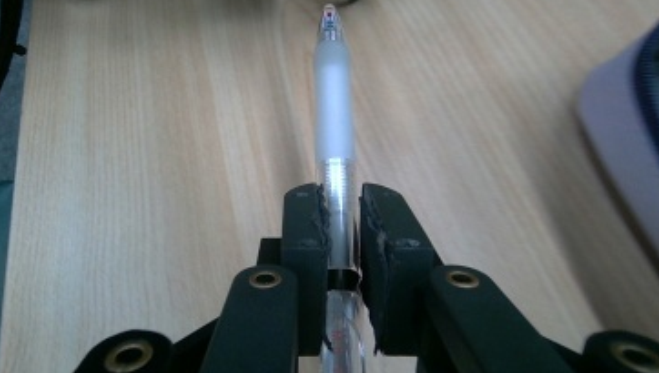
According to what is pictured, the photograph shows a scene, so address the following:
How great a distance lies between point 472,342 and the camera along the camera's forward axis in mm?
58

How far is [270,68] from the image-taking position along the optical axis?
0.581 feet

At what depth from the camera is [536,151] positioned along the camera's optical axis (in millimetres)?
163

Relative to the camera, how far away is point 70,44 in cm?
17.9

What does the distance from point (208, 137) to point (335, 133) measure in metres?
0.070

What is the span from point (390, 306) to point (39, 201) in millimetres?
137

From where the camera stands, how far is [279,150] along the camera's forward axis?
0.515 ft

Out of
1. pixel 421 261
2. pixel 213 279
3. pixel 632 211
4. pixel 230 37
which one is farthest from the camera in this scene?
pixel 230 37

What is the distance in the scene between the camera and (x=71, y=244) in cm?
13.4

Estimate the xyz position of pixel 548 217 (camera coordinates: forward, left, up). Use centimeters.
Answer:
(14.9, -8.1, -1.2)

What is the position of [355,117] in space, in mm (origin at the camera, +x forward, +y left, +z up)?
(167, -11, 29)

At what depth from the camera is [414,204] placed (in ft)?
0.488

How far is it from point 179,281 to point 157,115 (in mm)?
73

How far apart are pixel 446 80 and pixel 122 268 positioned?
0.152 m

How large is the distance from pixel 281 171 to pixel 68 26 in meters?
0.133

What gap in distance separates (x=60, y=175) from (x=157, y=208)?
4.3 cm

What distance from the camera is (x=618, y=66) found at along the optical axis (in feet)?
0.472

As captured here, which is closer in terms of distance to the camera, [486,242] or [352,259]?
[352,259]

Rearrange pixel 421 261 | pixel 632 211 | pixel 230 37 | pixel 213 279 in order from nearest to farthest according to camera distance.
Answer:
pixel 421 261 < pixel 213 279 < pixel 632 211 < pixel 230 37

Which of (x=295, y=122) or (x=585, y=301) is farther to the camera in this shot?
(x=295, y=122)

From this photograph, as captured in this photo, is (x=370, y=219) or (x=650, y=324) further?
(x=650, y=324)

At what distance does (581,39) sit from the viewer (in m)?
0.196

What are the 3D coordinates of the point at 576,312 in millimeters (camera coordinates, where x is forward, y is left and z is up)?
(133, -81, -42)
